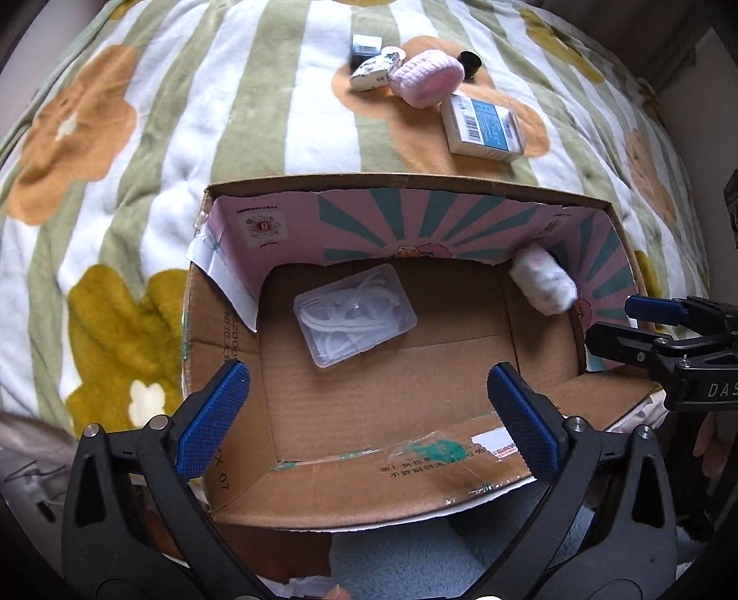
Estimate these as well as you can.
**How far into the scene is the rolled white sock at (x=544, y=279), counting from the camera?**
20.8 cm

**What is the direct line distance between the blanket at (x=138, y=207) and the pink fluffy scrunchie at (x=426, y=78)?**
33.3 cm

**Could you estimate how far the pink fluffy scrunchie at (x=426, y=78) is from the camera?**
23.2 cm

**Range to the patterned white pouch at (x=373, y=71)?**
25.2 cm

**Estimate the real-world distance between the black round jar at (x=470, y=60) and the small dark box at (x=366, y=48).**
15.1 cm

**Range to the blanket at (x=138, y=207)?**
22.2 cm

